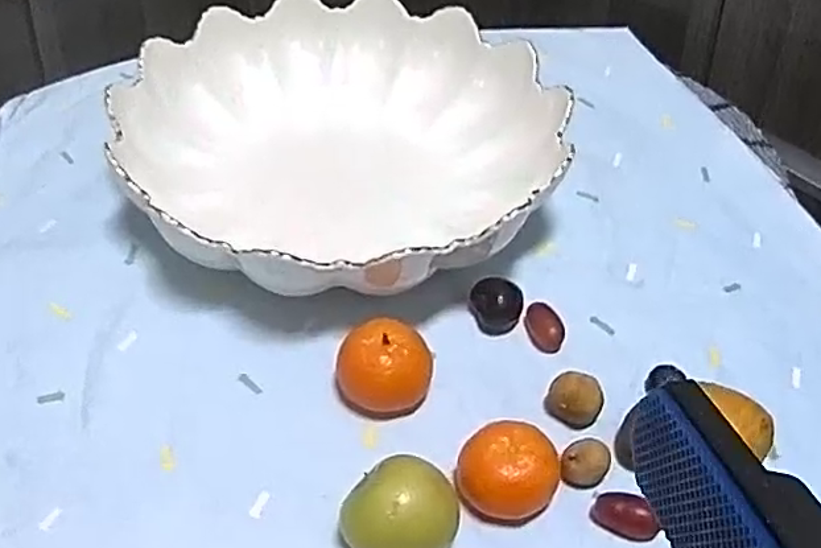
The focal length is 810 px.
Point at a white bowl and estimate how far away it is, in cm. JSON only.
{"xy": [306, 148], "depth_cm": 54.2}
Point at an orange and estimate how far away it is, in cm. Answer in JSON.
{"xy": [504, 465], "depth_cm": 31.3}
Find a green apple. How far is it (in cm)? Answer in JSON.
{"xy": [401, 513], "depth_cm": 28.7}
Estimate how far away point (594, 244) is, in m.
0.460
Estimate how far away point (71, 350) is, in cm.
40.5
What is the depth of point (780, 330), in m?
0.388
